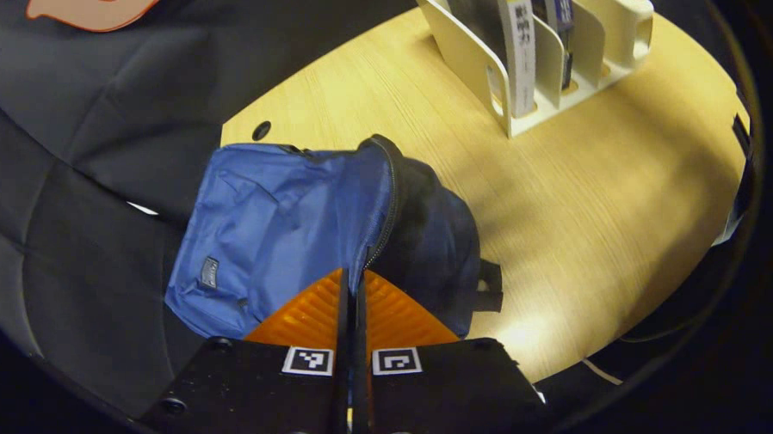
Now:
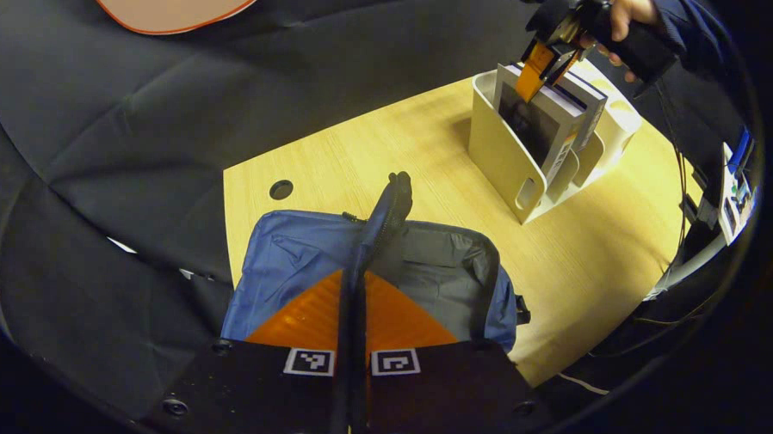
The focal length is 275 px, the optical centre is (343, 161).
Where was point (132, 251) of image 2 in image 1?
[154, 213]
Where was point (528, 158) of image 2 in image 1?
[473, 39]
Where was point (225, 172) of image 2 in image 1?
[224, 126]
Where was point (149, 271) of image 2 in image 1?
[167, 229]
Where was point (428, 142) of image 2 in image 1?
[401, 57]
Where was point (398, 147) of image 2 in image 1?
[369, 68]
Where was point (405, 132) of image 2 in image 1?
[378, 52]
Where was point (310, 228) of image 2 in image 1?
[252, 161]
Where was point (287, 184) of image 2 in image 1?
[267, 124]
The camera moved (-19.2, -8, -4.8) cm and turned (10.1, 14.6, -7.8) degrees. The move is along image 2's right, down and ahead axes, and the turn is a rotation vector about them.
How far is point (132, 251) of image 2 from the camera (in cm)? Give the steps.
In image 1: (154, 213)
Lens distortion: too large to triangulate
Depth by eye ≈ 53.2 cm
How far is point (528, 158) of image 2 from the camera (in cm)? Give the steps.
In image 1: (473, 39)
Lens distortion: too large to triangulate
Depth by eye ≈ 34.9 cm
